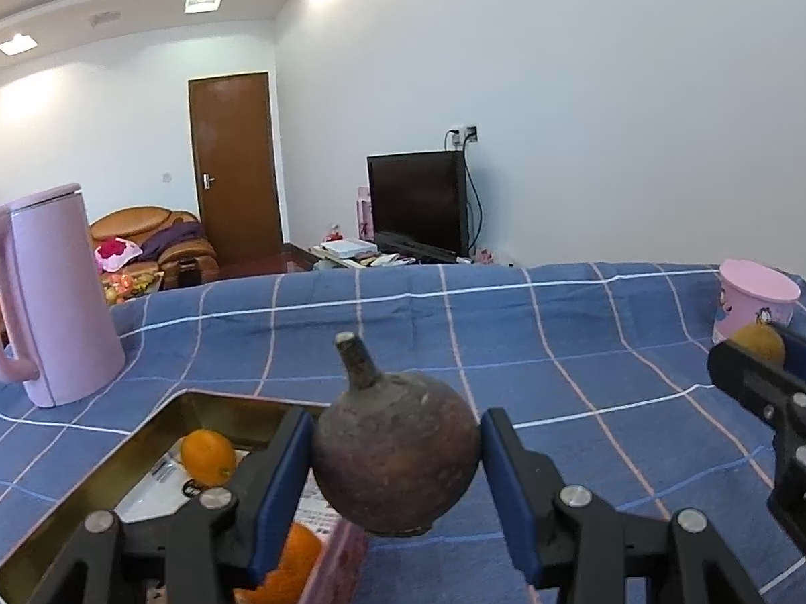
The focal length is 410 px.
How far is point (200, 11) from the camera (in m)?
2.893
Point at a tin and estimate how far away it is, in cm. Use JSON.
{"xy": [90, 498], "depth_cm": 16.6}
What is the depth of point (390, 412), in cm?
10.1
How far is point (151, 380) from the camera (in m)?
0.357
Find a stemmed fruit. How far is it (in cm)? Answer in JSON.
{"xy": [396, 462], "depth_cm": 9.5}
